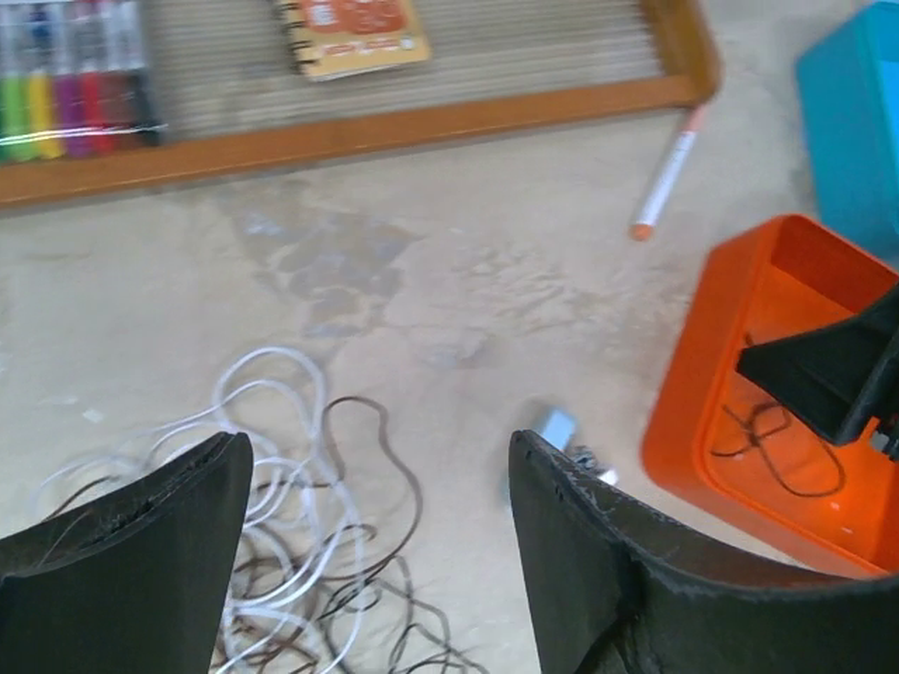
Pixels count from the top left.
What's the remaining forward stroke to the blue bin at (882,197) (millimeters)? About 263 mm.
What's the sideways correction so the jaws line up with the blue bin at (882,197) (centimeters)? 32.8 cm right.
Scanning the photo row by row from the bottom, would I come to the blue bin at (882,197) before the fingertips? No.
